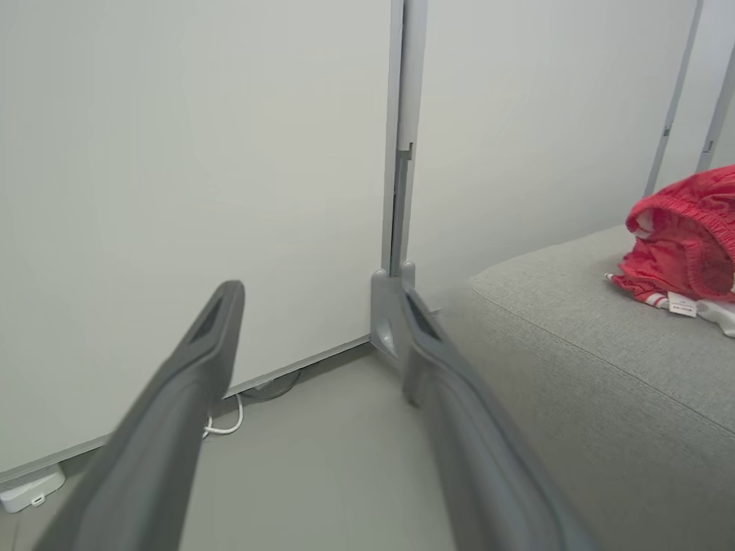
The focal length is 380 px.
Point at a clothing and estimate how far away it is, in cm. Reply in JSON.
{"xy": [716, 233], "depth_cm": 37.4}
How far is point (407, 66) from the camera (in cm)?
67.9
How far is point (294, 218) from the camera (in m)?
0.676
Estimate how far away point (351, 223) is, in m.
0.743
